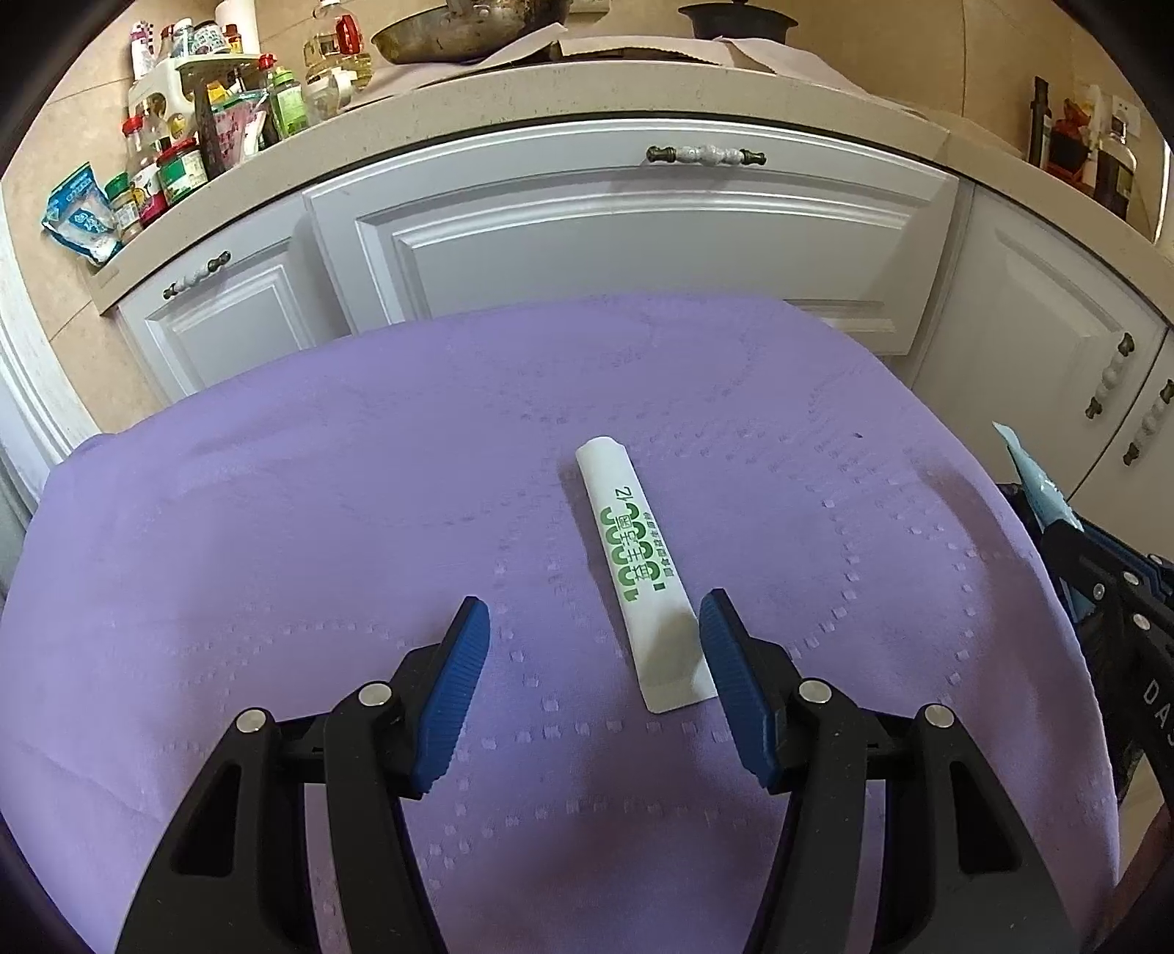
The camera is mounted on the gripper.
Operator: If this picture were projected onto a translucent screen, which side would the purple cloth at (303, 521) be on for someone watching from behind it: left or right?
a: left
b: right
Robot: b
Operator: With the camera held level facing north, which way from centre lies the purple cloth at (303, 521), east or west?
a: east
b: west
Robot: b
